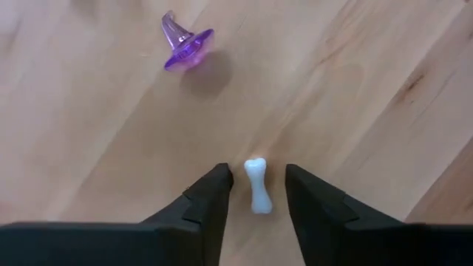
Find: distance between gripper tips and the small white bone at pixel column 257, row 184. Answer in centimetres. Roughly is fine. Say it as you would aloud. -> Two centimetres
